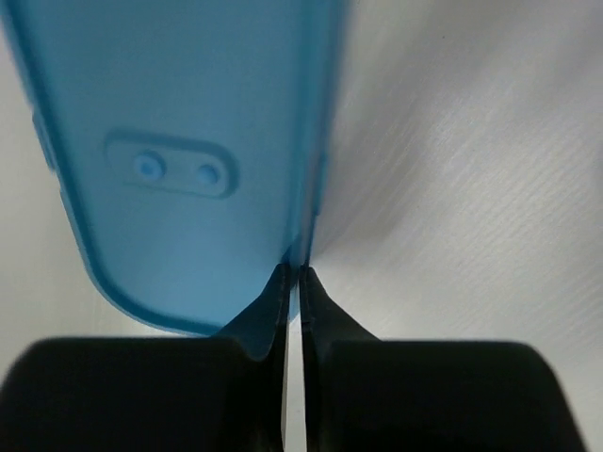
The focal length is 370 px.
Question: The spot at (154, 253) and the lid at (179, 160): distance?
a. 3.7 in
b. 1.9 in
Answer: b. 1.9 in

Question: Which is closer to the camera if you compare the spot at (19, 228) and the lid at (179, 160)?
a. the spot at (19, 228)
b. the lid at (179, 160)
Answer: b. the lid at (179, 160)

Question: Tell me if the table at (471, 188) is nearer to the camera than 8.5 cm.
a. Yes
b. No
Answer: b. No

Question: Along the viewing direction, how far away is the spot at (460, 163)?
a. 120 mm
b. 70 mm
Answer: a. 120 mm

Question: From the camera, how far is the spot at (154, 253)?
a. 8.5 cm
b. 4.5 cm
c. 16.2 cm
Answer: c. 16.2 cm

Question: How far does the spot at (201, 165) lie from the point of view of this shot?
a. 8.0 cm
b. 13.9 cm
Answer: b. 13.9 cm

